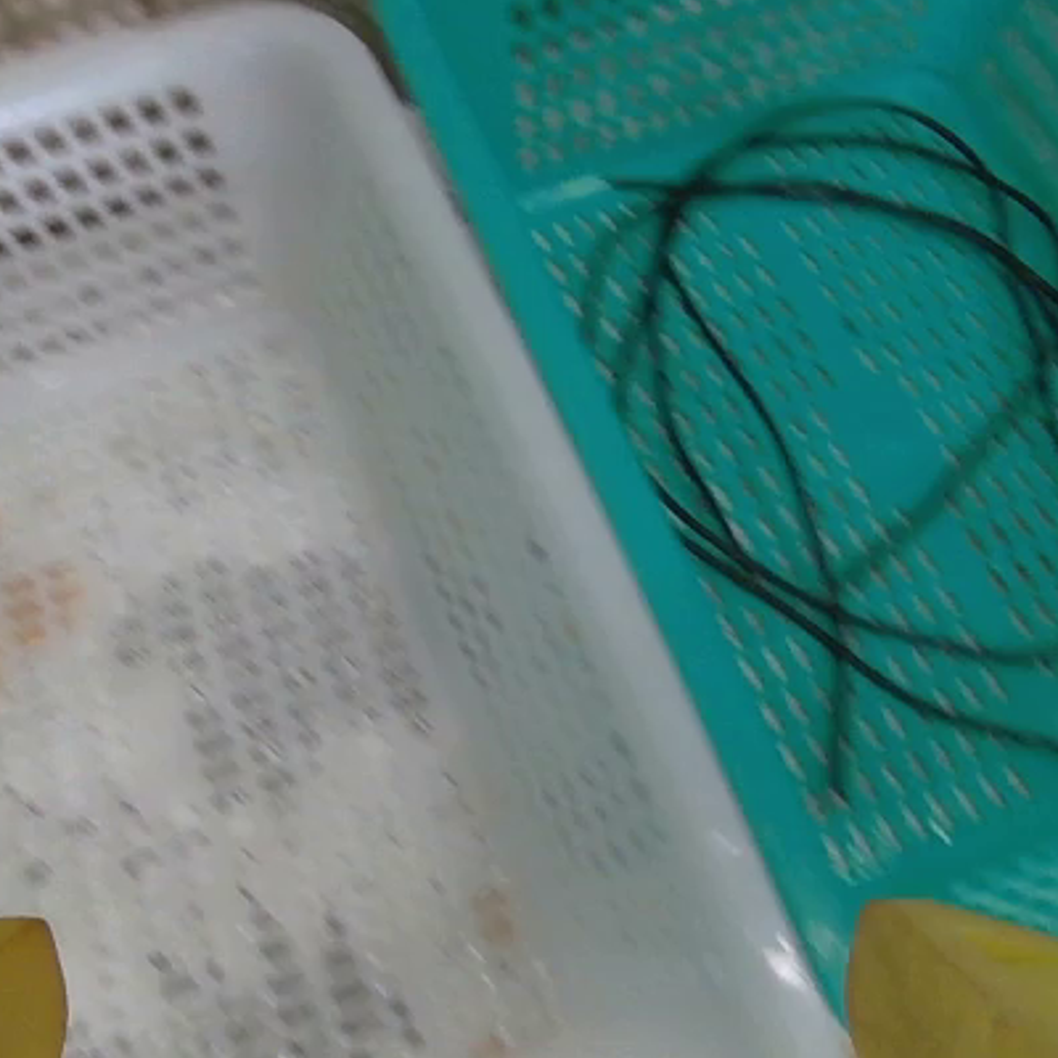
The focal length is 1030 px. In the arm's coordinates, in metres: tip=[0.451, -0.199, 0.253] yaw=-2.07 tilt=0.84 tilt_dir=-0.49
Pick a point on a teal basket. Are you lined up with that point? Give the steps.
Teal basket: at (569, 67)
Going straight down, the gripper lands at: (468, 992)
Gap right in the image ≈ 0.044 m
Gap up in the image ≈ 0.304 m
Image right, in the arm's axes = (cos(yaw), sin(yaw)) = (cos(-2.07), sin(-2.07)) = (-0.479, -0.878)
Image up, in the arm's axes = (-sin(yaw), cos(yaw)) = (0.878, -0.479)
Move = gap right × image right + gap up × image up = 0.044 × (-0.479, -0.878) + 0.304 × (0.878, -0.479) = (0.246, -0.184) m
Goal = tip + move = (0.451, -0.199) + (0.246, -0.184) = (0.697, -0.383) m
Length of the move = √(0.246² + (-0.184)²) = 0.307 m
Lined up (within 0.02 m)? 0.307 ≥ 0.02, so no
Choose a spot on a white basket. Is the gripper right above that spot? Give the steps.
White basket: at (99, 543)
Going straight down, the gripper lands at: (468, 992)
Gap right in the image ≈ -0.124 m
Gap up in the image ≈ 0.146 m
Image right, in the arm's axes = (cos(yaw), sin(yaw)) = (cos(-2.07), sin(-2.07)) = (-0.479, -0.878)
Image up, in the arm's axes = (-sin(yaw), cos(yaw)) = (0.878, -0.479)
Move = gap right × image right + gap up × image up = -0.124 × (-0.479, -0.878) + 0.146 × (0.878, -0.479) = (0.188, 0.039) m
Goal = tip + move = (0.451, -0.199) + (0.188, 0.039) = (0.639, -0.160) m
Length of the move = √(0.188² + 0.039²) = 0.192 m
Lined up (within 0.02 m)? 0.192 ≥ 0.02, so no
